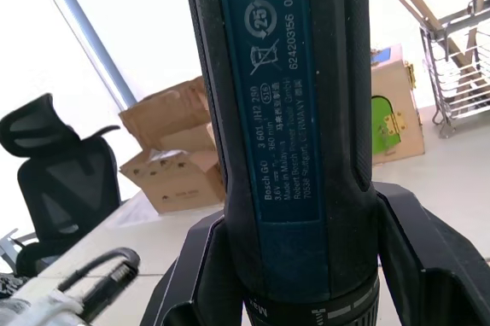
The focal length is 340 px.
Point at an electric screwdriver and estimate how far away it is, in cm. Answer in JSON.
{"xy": [285, 50], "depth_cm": 5.9}
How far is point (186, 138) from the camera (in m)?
0.630
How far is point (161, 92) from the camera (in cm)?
64.6
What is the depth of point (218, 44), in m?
0.061
